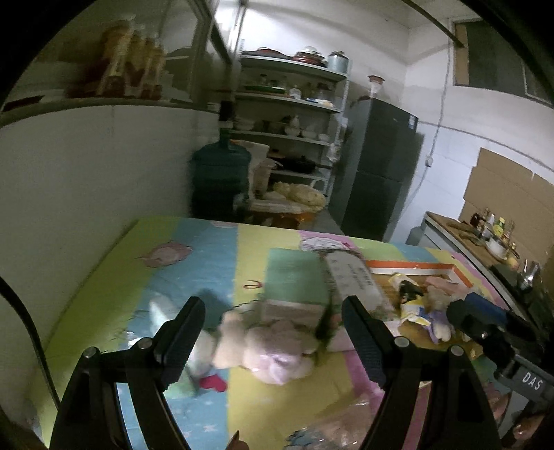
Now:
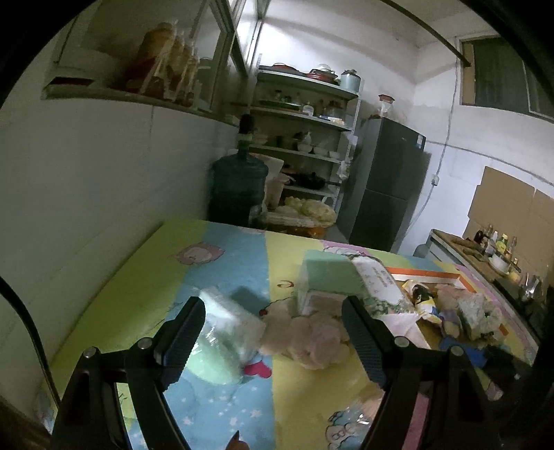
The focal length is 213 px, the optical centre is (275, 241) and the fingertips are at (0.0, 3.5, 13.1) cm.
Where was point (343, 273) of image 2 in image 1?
[311, 275]
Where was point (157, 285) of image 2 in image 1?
[123, 291]
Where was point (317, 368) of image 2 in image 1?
[276, 383]
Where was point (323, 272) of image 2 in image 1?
[286, 275]
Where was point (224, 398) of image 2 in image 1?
[179, 412]
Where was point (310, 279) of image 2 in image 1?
[269, 284]
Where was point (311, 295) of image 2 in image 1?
[267, 303]
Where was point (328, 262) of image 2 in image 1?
[294, 262]
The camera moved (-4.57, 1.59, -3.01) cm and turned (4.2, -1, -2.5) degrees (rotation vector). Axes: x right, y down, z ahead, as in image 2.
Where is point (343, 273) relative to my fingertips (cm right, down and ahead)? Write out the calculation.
Same point in image 1: (311, 275)
Lens distortion: too large to triangulate
Depth by eye ≈ 25.4 cm
Right of the camera ≈ 8.6 cm
Down from the camera ≈ 4.0 cm
From the fingertips = (right, down, depth) - fingertips = (8.6, 4.0, 25.4) - (0.0, 3.5, 13.1) = (8.6, 0.5, 12.3) cm
Would closing now pinch that exact spot? no
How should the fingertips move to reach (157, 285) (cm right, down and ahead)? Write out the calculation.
Same point in image 1: (123, 291)
Lens distortion: too large to triangulate
Depth by eye ≈ 26.8 cm
Right of the camera ≈ -16.9 cm
Down from the camera ≈ 6.3 cm
From the fingertips = (right, down, depth) - fingertips = (-16.9, 6.3, 26.8) - (0.0, 3.5, 13.1) = (-16.9, 2.8, 13.7) cm
Would closing now pinch that exact spot? no
